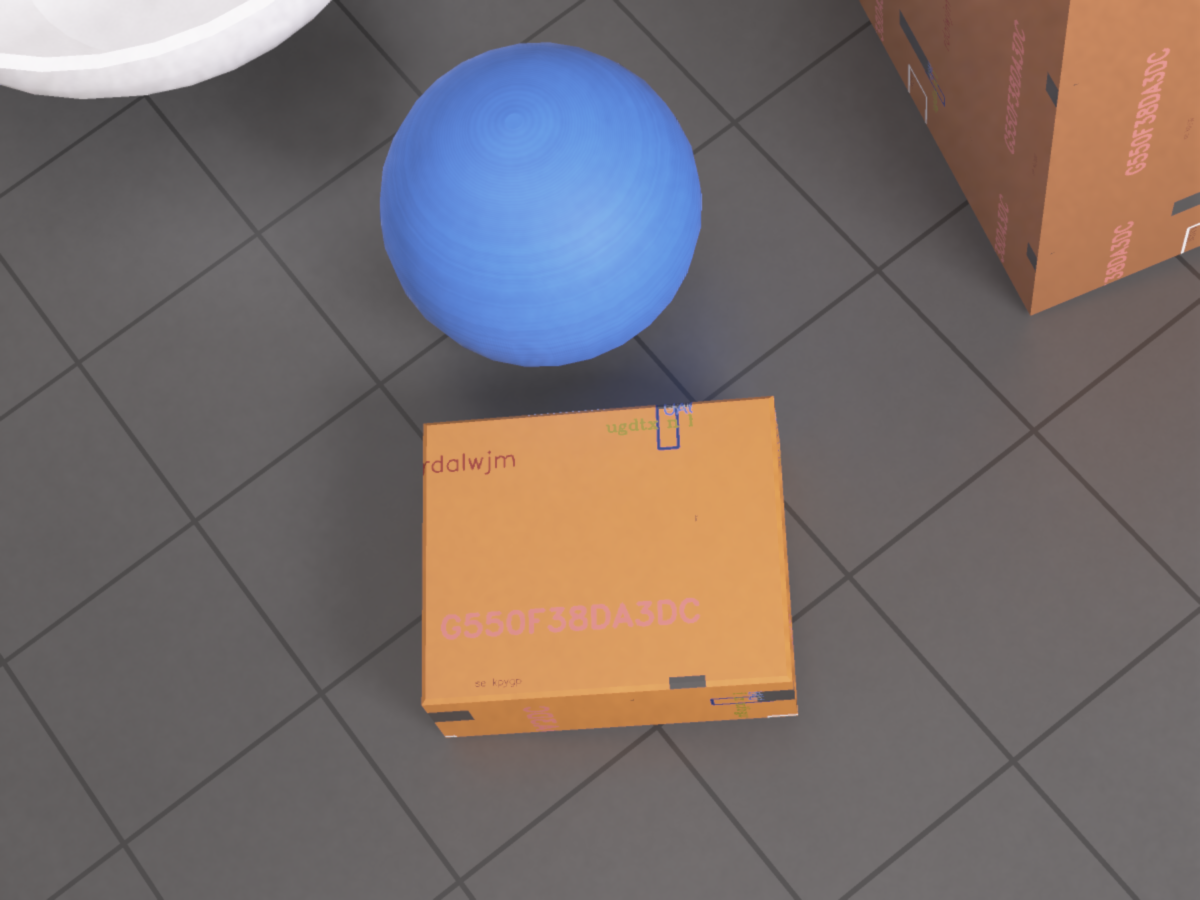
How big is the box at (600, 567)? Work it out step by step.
Real span ~ 6.1 cm
Edge pixels: (422, 579), (786, 555)
Span in the image = sqrt((786 - 422)**2 + (579 - 555)**2) = 365 px
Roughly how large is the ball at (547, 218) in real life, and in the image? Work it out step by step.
Real span ~ 5.5 cm
Edge pixels: (475, 57), (606, 351)
Span in the image = sqrt((606 - 475)**2 + (351 - 57)**2) = 322 px
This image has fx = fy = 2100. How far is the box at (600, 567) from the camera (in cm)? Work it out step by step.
Distance from the camera = focal length * real span / span in the image = 2100 * 6.1 / 365 = 35.1 cm
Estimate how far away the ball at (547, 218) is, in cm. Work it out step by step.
Distance from the camera = focal length * real span / span in the image = 2100 * 5.5 / 322 = 35.9 cm
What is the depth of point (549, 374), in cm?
39.0
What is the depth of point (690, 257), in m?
0.366
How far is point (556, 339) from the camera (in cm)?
35.7
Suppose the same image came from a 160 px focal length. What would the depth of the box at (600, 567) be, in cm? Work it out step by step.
Distance from the camera = focal length * real span / span in the image = 160 * 6.1 / 365 = 2.7 cm
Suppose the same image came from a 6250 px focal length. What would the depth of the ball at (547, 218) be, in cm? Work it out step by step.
Distance from the camera = focal length * real span / span in the image = 6250 * 5.5 / 322 = 106.8 cm
